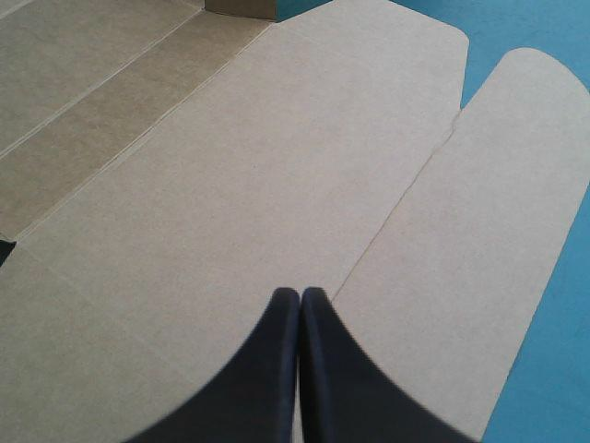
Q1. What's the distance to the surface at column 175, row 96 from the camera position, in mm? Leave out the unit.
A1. 380

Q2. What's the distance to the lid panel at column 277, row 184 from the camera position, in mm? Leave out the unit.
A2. 323

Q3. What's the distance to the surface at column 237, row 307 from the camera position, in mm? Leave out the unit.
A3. 270

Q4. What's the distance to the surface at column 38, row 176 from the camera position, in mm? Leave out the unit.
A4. 335

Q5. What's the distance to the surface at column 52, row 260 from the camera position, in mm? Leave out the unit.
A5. 293

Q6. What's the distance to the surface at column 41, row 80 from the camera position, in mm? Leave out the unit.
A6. 398

